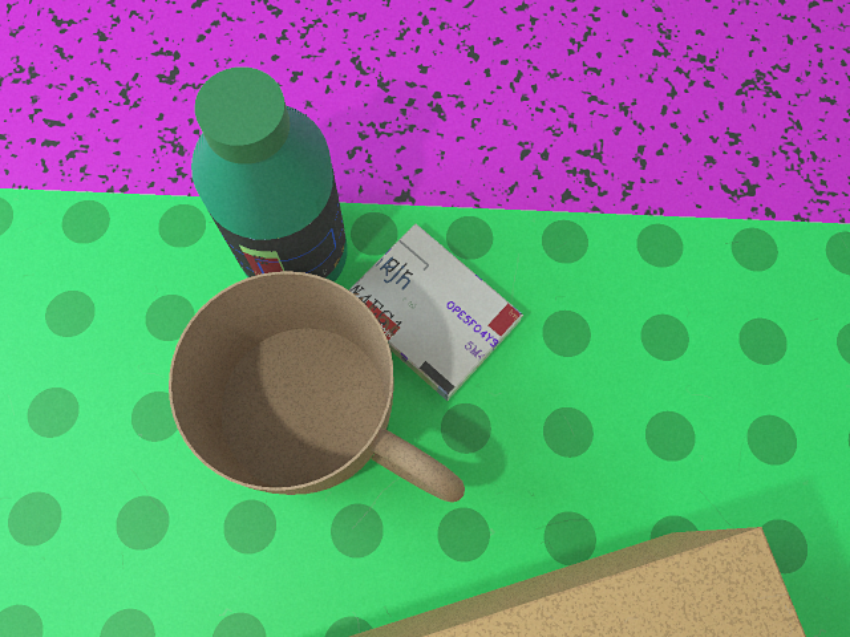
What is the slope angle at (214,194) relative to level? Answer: around 63 degrees
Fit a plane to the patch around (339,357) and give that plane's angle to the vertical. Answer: around 90 degrees
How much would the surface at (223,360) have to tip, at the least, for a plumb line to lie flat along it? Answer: around 5 degrees
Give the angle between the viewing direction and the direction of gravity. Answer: around 17 degrees
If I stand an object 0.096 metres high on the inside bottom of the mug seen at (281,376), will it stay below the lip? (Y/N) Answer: N
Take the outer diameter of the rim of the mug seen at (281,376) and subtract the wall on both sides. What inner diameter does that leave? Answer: around 0.083 metres
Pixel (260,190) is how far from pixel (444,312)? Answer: around 0.118 metres
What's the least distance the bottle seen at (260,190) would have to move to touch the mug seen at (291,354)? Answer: around 0.011 metres
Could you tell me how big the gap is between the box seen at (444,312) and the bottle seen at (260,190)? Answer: around 0.011 metres
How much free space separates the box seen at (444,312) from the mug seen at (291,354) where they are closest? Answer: around 0.008 metres
